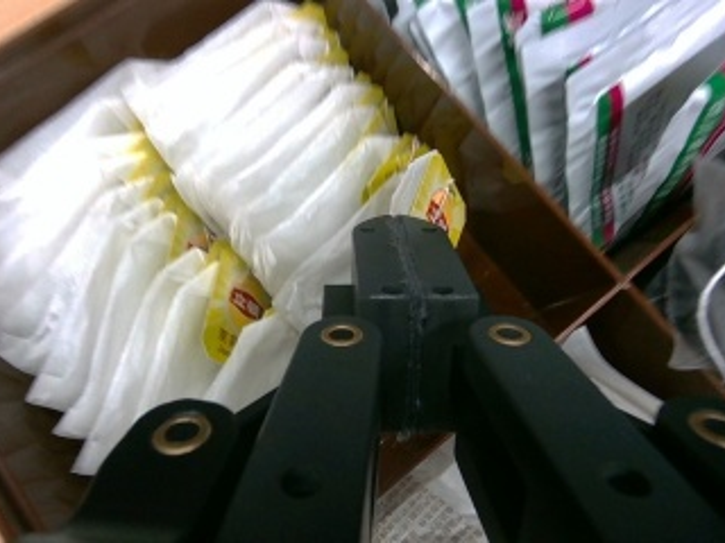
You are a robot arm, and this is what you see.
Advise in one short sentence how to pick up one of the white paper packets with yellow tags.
Pinch a single packet gently by its edge so the thin paper doesn't tear.
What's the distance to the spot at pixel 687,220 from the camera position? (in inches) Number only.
4.4
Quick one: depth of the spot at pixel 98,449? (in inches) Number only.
4.4
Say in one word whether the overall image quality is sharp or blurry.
Blurry
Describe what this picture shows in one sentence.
A black gripper reaches over a brown divided tray holding rows of white packets with yellow tags, with white, green and pink packets in another compartment.
